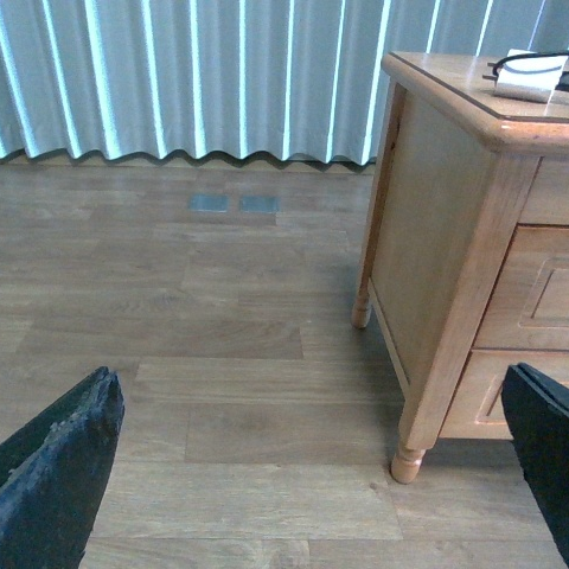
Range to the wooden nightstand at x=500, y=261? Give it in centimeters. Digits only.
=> 44.9
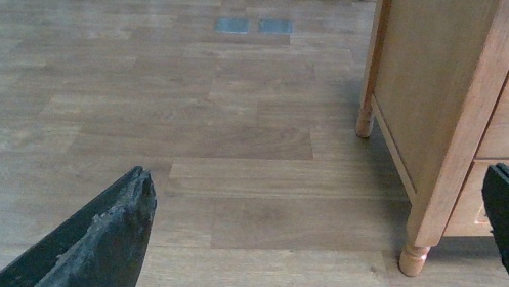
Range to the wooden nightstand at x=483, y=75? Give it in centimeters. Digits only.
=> 45.0
